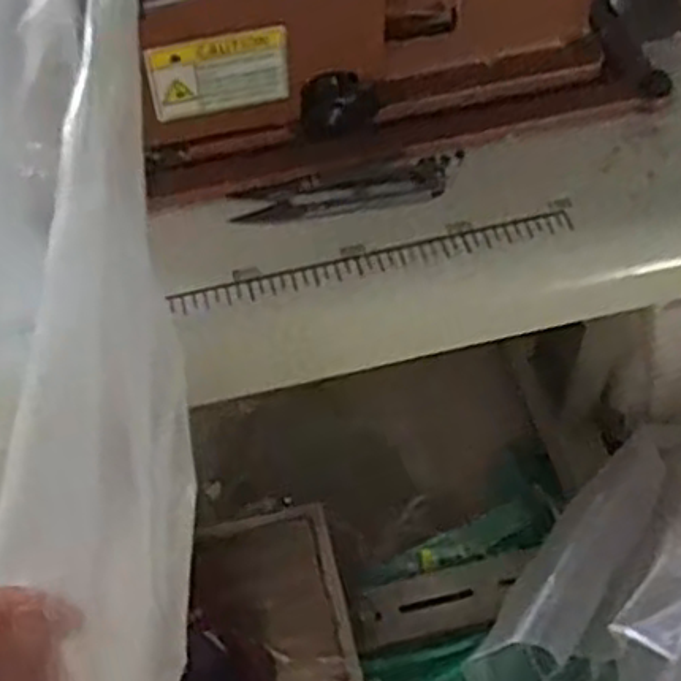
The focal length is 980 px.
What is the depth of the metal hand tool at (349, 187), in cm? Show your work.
Edges: (230, 217), (448, 178)
Actual span parallel to the image plane ~ 10.8 cm
Span in the image = sqrt((448 - 230)**2 + (217 - 178)**2) = 221 px
Distance = focal length * actual span / span in the image = 980 * 10.8 / 221 = 47.9 cm
